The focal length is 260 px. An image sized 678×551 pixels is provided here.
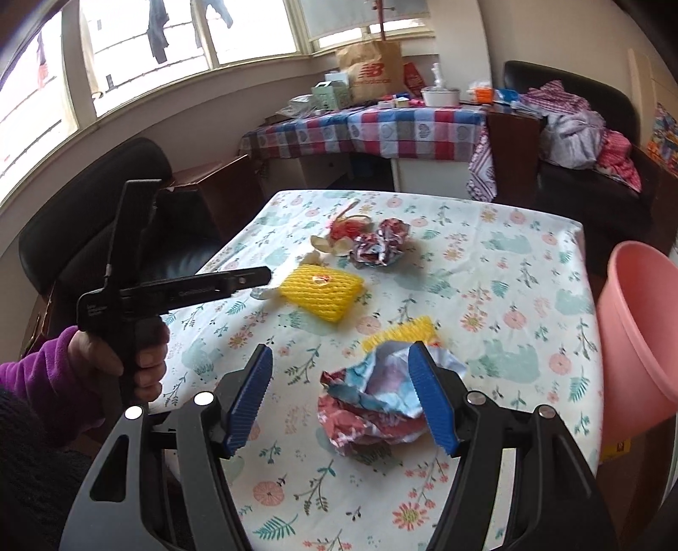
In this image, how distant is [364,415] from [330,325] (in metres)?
0.101

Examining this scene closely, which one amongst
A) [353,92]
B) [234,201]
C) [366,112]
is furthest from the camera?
[353,92]

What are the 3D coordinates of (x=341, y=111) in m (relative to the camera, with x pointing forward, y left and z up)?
(1.070, -0.003, 0.808)

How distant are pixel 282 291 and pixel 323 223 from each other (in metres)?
0.150

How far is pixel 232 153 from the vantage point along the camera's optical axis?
1316 mm

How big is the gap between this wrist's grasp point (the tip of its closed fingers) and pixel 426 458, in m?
0.101

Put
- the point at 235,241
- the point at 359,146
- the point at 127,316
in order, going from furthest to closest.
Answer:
the point at 359,146 → the point at 235,241 → the point at 127,316

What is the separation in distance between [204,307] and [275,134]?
1.205 m

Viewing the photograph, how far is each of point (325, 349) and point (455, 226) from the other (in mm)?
226

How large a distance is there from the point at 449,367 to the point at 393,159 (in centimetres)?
104.2

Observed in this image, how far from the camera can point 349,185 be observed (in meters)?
1.603

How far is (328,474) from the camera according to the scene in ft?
0.467

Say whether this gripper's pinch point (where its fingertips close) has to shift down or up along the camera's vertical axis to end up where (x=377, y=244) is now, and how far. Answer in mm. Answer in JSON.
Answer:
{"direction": "up", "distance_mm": 74}

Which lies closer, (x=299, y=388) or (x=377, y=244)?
(x=299, y=388)

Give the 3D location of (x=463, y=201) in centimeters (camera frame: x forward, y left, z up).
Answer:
(32.8, -17.3, 11.0)

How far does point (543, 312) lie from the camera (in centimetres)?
19.1

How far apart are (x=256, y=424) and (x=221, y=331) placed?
0.120 m

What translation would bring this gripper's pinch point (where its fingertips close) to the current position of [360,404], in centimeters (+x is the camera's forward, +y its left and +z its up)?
(2.9, -1.2, -4.5)

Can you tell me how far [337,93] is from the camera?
3.621 ft

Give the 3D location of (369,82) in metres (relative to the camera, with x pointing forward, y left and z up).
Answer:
(1.053, -0.146, 1.012)

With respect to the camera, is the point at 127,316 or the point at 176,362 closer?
the point at 127,316

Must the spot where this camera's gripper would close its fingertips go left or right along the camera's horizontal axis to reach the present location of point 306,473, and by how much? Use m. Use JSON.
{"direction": "left", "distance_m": 0.025}

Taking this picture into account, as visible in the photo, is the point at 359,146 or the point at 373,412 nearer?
the point at 373,412

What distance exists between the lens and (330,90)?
1.098m

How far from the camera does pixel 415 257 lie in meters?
0.286

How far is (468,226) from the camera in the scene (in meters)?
0.306

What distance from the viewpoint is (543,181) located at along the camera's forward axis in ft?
2.078
